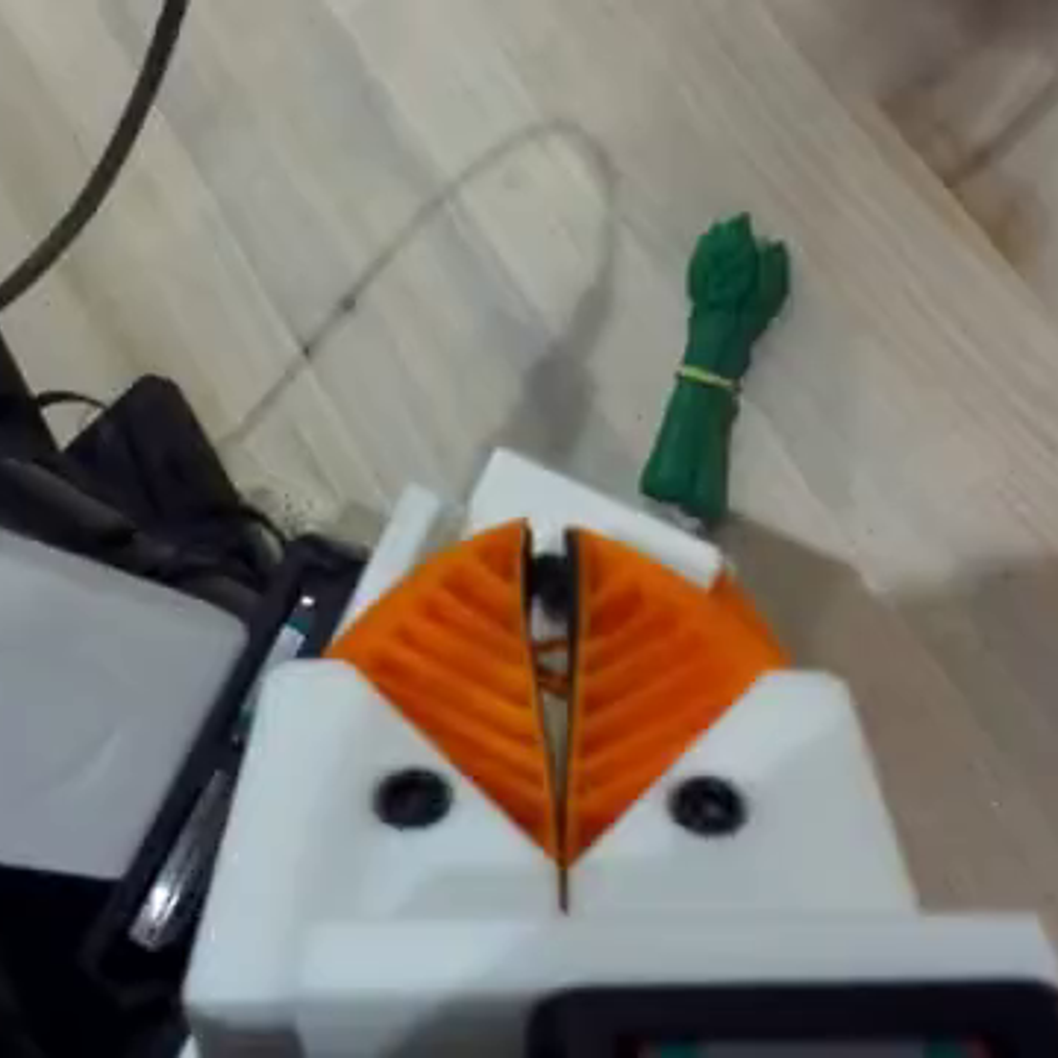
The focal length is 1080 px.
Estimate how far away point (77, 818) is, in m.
0.202
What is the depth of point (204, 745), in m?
0.214
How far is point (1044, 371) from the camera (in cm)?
34.2
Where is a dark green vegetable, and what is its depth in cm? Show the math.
Pixel: (712, 362)
Endpoints: (674, 507), (752, 227)
Span in pixels = √((752 − 674)² + (507 − 227)²) = 291 px
True span ≈ 9.6 cm
Distance = focal length × true span ÷ span in pixels = 1080 × 9.6 ÷ 291 = 35.6 cm
